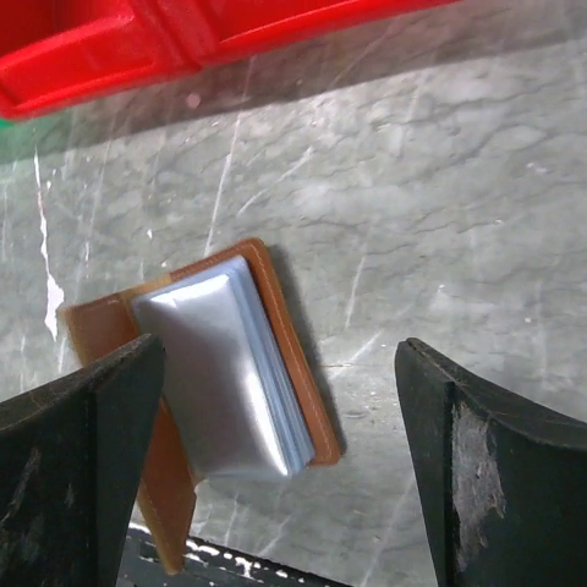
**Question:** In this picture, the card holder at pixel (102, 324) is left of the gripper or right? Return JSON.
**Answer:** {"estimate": "left"}

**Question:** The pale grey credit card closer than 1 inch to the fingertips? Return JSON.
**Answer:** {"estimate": false}

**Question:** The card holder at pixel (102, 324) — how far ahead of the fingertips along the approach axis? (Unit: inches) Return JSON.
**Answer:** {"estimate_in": 1.4}

